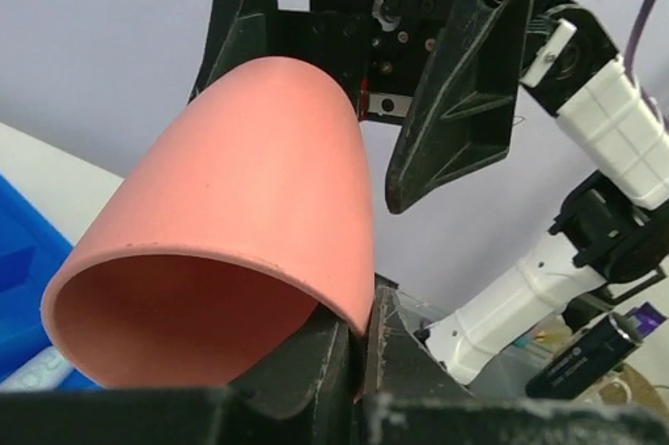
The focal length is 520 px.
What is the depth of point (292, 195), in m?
0.121
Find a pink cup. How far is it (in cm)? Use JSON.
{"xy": [236, 228], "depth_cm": 10.5}
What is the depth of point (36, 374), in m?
0.437
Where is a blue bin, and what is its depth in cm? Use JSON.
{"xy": [15, 251], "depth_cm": 47.9}
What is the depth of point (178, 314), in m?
0.161
